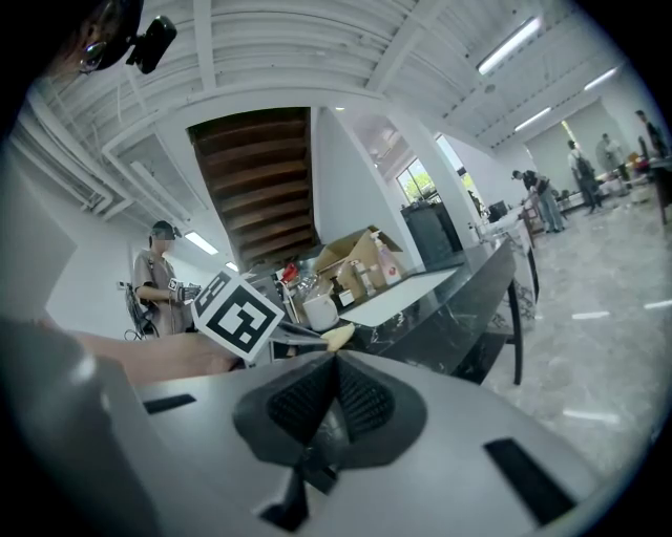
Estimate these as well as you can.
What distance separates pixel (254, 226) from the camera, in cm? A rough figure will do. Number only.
199
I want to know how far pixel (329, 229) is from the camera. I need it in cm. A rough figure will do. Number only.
222
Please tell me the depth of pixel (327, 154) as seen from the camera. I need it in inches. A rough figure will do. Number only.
62
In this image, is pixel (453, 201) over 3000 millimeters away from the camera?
no
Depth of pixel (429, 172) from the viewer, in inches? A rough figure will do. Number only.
59
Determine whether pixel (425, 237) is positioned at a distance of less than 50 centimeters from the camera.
no
